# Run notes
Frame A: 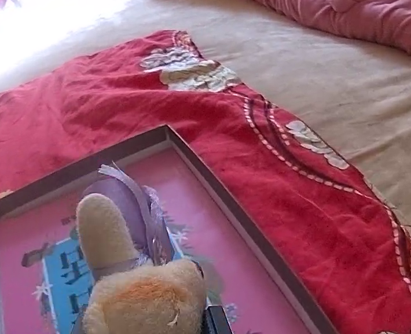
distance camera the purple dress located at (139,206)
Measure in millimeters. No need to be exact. Approximately 134 millimetres.
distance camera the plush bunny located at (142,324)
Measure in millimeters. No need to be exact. Looks like 90 millimetres.
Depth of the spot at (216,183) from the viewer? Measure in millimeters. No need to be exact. Approximately 292 millimetres.
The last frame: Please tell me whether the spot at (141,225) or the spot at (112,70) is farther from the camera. The spot at (112,70) is farther.
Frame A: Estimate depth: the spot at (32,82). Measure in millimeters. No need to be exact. Estimated at 640 millimetres.
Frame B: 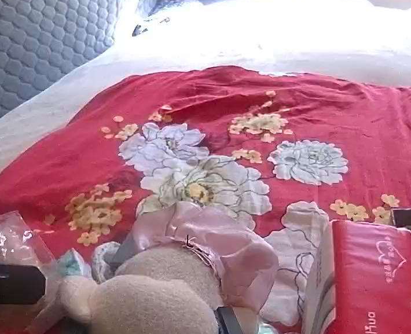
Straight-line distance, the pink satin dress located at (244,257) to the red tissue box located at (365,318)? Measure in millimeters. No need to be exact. I'd say 87 millimetres.
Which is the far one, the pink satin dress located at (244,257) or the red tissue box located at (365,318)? I'd go with the red tissue box.
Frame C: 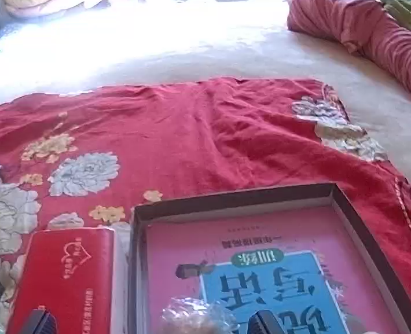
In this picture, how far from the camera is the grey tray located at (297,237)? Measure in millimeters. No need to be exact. Its depth is about 347 millimetres.
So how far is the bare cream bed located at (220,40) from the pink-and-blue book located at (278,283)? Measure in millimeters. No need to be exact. 860 millimetres
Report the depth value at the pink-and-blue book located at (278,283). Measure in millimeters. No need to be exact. Roughly 300 millimetres from the viewpoint.
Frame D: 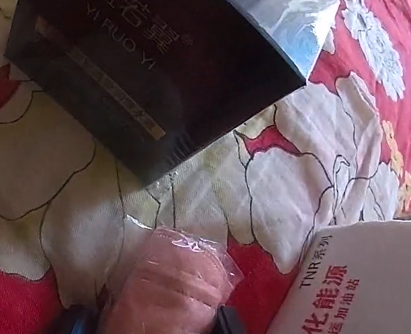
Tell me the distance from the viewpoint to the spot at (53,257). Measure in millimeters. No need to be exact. Somewhere near 97 millimetres.
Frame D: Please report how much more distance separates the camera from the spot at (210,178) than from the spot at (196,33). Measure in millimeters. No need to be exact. by 57 millimetres
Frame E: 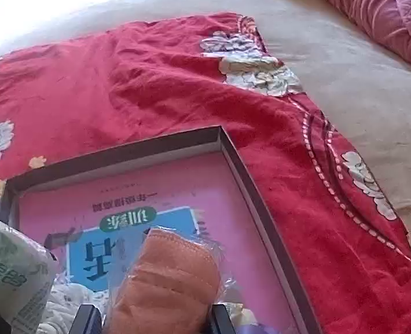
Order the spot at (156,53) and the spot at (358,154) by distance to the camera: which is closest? Should be the spot at (358,154).
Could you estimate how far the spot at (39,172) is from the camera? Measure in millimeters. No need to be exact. Somewhere near 322 millimetres.
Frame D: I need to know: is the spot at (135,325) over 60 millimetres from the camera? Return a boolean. True
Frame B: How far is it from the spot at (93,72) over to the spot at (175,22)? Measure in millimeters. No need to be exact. The distance is about 546 millimetres.
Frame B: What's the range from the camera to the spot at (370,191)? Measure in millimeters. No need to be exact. Maybe 378 millimetres.
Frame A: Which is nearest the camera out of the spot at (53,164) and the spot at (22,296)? The spot at (22,296) is nearer.
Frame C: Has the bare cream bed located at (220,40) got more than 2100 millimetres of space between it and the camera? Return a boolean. False
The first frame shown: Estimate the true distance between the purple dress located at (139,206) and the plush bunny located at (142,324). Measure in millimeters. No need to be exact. Looks like 53 millimetres.
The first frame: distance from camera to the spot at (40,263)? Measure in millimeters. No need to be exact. Somewhere near 283 millimetres.
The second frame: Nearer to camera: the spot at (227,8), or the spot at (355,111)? The spot at (355,111), I think.
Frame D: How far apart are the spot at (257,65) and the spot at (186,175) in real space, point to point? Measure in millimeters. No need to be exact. Looks like 62 millimetres.
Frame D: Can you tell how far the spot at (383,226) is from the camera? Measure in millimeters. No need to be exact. Its depth is about 129 millimetres.
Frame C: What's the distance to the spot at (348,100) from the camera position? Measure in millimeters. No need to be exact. 647 millimetres or so.
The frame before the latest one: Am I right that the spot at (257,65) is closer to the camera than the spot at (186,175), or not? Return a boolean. True
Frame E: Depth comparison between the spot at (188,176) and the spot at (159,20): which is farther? Looks like the spot at (159,20).
